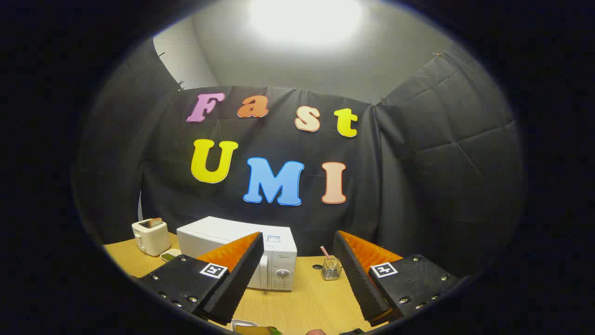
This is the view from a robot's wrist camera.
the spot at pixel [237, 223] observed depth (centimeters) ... 58
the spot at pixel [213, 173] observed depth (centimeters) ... 83
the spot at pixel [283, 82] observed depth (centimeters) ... 184
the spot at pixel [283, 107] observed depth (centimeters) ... 99
